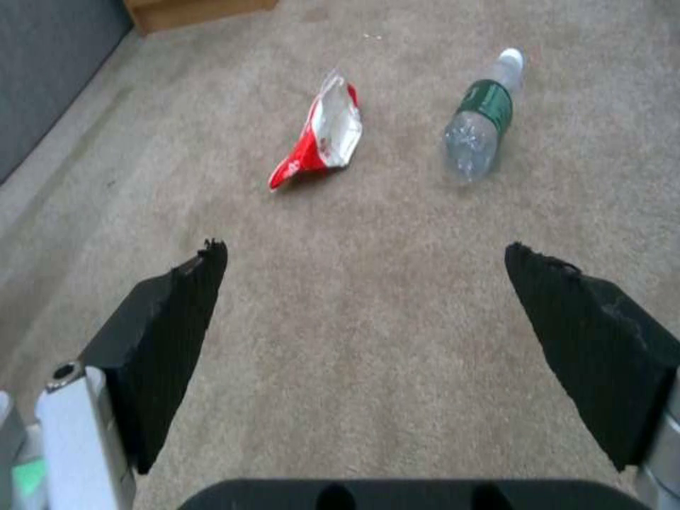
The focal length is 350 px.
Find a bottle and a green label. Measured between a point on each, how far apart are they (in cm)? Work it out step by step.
Bottle: pixel (482, 117), depth ≈ 35.7 cm
Green label: pixel (487, 98), depth ≈ 36.8 cm
Offset across the image ≈ 2.2 cm
Depth offset = 36.8 - 35.7 = 1.1 cm
Distance = sqrt(offset across the image^2 + depth offset^2) = sqrt(2.2^2 + 1.1^2) = 2.5 cm
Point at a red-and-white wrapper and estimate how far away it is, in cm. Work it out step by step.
Position in the image: (331, 132)
Edge pixels: (302, 129), (350, 157)
Apparent span = sqrt((350 - 302)^2 + (157 - 129)^2) = 56 px
True span ≈ 7.0 cm
Distance from the camera = focal length * true span / apparent span = 350 * 7.0 / 56 = 43.8 cm
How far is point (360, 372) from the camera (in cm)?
31.8
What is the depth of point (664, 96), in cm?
39.7
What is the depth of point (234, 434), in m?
0.316
